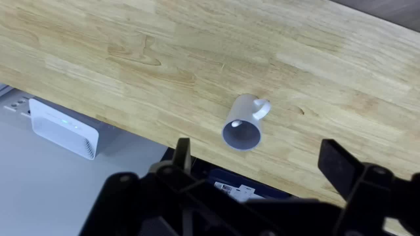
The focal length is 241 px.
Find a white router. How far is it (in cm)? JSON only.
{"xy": [63, 128], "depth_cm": 115.2}
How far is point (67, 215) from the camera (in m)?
1.077
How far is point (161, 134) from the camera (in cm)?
73.8
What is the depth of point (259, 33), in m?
0.509
